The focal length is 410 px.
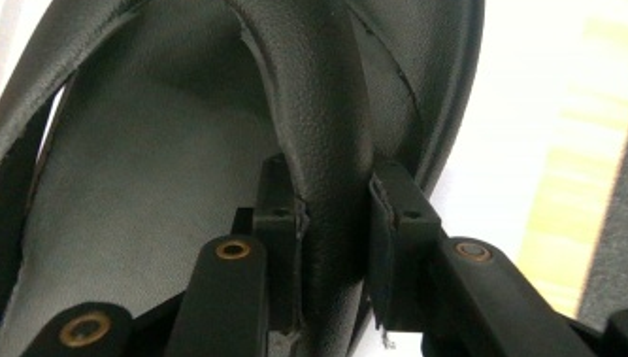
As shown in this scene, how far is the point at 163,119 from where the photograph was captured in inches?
5.70

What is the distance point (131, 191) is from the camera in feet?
0.481

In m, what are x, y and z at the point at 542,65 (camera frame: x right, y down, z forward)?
(0.094, -0.047, 0.175)

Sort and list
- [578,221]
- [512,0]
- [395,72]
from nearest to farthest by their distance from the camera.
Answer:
[395,72]
[512,0]
[578,221]

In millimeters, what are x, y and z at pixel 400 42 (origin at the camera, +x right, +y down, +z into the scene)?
(30, -48, 144)

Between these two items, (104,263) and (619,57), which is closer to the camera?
(104,263)

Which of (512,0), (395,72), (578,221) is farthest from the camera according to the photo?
(578,221)

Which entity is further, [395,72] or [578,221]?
[578,221]

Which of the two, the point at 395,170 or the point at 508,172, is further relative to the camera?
the point at 508,172

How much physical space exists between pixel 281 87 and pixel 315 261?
39mm

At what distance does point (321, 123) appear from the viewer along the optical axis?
0.290 feet

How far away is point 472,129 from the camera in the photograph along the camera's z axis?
0.174 m

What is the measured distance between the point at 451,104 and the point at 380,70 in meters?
0.027

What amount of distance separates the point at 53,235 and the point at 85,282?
0.069 ft

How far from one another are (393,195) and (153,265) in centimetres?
9.8

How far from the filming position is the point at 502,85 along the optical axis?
0.174 m

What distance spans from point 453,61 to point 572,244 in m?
0.112

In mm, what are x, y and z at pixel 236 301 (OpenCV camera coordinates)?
(-12, 18, 60)

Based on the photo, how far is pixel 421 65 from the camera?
0.462 feet

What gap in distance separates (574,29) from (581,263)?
0.338 ft

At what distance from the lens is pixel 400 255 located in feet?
0.260

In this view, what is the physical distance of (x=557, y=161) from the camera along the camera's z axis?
0.191m

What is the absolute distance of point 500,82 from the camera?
0.570 ft
